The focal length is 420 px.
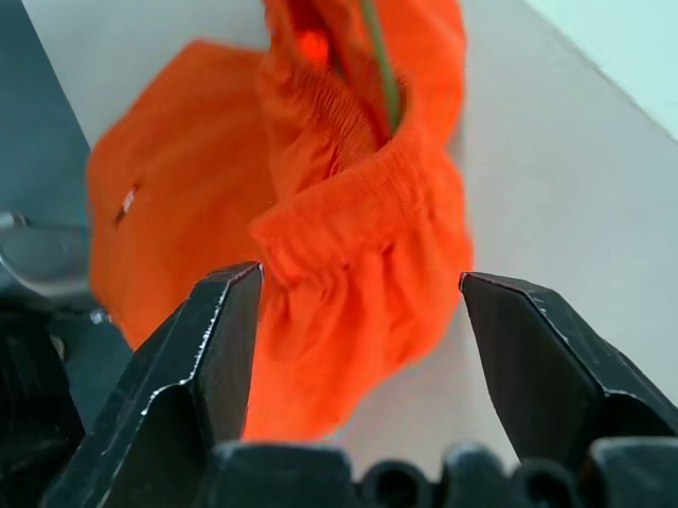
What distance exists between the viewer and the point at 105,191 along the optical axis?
0.936ft

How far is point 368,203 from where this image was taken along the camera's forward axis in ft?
0.415

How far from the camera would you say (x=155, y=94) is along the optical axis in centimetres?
30.7

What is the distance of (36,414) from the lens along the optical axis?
1.195 ft

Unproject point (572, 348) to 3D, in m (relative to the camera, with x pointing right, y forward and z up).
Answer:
(0.037, 0.064, -0.015)

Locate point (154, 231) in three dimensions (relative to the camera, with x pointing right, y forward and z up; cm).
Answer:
(-11.6, 27.0, 1.4)

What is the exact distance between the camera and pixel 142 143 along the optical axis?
293 millimetres

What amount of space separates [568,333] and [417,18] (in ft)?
0.754

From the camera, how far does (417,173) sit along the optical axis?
0.119m

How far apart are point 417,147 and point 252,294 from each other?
2.32 inches

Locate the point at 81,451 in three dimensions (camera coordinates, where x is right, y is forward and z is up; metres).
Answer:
(-0.032, 0.052, -0.025)

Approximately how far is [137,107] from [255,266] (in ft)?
0.873

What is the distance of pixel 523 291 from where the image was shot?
7.7 cm

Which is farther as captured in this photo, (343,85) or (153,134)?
(153,134)

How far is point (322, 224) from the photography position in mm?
128

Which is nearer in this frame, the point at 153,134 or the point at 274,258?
the point at 274,258

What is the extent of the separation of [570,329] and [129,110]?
0.326 metres

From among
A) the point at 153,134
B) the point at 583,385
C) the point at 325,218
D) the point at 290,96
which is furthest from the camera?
the point at 153,134

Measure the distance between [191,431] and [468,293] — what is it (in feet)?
0.228

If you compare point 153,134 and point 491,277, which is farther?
point 153,134

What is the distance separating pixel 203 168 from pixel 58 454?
28.4 cm

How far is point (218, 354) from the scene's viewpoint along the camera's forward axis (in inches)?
2.57

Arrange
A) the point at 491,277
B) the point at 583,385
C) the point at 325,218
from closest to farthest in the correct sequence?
the point at 583,385
the point at 491,277
the point at 325,218
